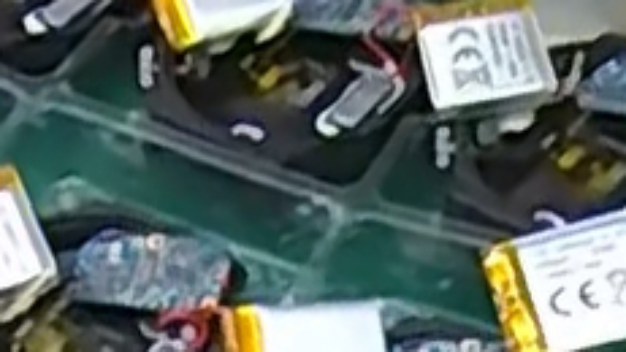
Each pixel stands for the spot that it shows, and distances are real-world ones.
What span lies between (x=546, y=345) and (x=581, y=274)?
1.2 cm

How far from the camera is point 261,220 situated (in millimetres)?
269

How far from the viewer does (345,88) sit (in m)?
0.28

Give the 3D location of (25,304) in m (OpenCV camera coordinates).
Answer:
(-0.045, 0.020, 0.248)

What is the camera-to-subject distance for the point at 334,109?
27.7 centimetres

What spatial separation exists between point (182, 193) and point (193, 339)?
3.9cm

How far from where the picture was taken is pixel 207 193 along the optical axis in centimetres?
27.2

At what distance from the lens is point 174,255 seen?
24.8 cm

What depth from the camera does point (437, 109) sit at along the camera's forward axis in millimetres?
265

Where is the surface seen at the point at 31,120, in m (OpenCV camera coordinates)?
(-0.048, -0.009, 0.275)

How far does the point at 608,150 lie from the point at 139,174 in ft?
0.27

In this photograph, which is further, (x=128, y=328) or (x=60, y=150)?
(x=60, y=150)

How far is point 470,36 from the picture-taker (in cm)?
27.1

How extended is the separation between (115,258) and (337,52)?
0.06 metres

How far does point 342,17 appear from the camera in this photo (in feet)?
0.95

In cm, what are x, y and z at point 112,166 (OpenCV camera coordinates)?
(-3.5, -0.2, 27.8)

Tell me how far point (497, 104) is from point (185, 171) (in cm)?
5.5

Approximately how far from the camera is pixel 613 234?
0.749ft
